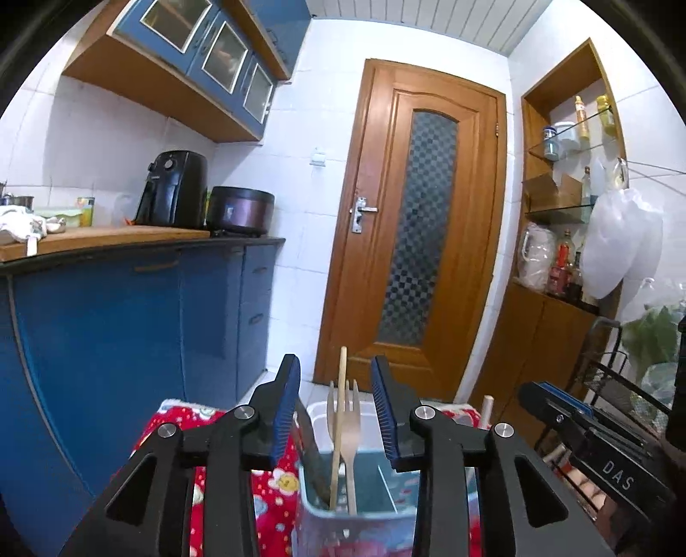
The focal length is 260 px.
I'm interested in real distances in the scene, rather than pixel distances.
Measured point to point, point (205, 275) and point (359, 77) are 1.346 m apart.
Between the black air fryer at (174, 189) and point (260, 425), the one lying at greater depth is the black air fryer at (174, 189).
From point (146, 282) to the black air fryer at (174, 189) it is 0.408 m.
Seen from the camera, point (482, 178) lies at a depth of 1.177 m.
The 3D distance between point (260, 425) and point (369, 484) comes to 0.170 m.
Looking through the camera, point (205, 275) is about 0.731 m away.
